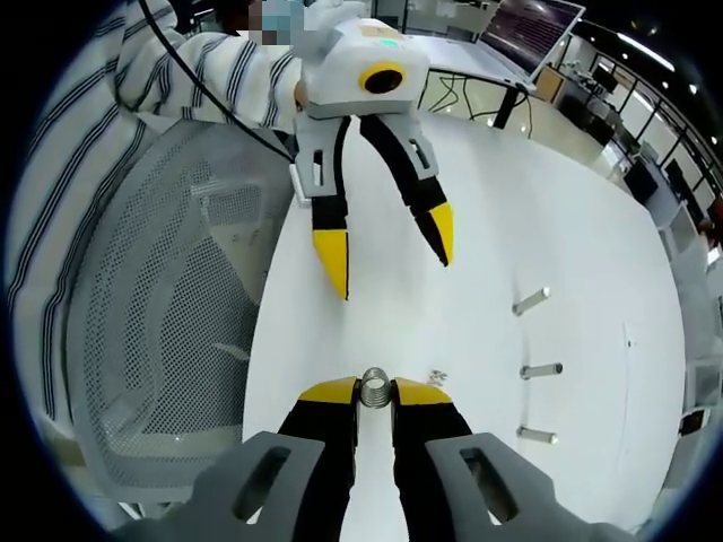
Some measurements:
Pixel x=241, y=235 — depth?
roughly 268 millimetres

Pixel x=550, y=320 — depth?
roughly 242 millimetres

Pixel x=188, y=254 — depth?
roughly 198 millimetres

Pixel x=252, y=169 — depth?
roughly 264 millimetres

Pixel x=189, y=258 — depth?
roughly 199 millimetres

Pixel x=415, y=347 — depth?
roughly 227 millimetres

